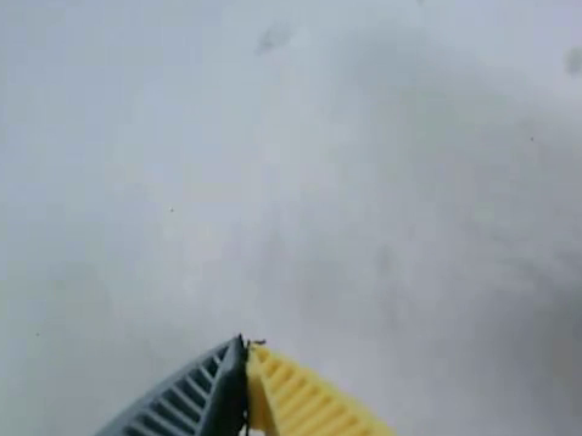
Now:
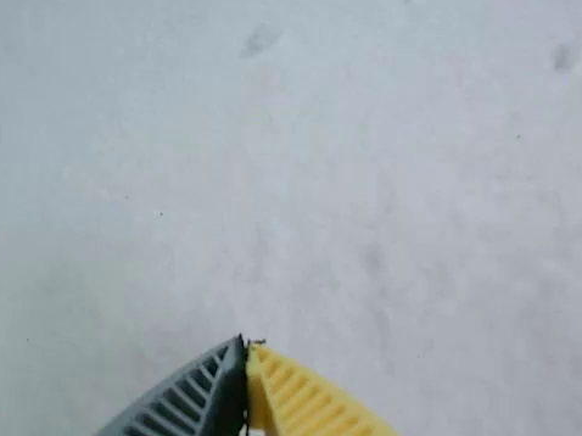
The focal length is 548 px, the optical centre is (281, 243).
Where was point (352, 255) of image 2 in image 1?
[361, 256]
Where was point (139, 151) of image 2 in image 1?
[150, 148]
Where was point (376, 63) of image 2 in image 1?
[389, 64]
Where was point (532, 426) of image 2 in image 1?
[539, 432]
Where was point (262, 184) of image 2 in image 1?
[272, 183]
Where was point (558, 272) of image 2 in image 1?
[568, 277]
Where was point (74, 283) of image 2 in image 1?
[84, 278]
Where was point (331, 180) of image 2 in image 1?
[342, 181]
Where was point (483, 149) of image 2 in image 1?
[495, 152]
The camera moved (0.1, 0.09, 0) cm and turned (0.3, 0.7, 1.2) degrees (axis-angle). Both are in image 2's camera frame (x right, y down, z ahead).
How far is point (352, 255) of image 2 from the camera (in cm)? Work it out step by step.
Match in image 1: (361, 256)
Lens distortion: small
Corrected for the turn = (361, 256) rotated by (-0.3, -0.7, -1.2) degrees = (354, 257)
Parallax in x = 354 - 352 = 2 px, too small to triangulate
Depth by eye: about 20.1 cm
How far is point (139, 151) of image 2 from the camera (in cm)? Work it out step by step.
Match in image 1: (150, 148)
Lens distortion: small
Corrected for the turn = (150, 148) rotated by (-0.3, -0.7, -1.2) degrees = (141, 154)
Parallax in y = 154 - 151 = 3 px, too small to triangulate
Depth by eye: about 24.4 cm
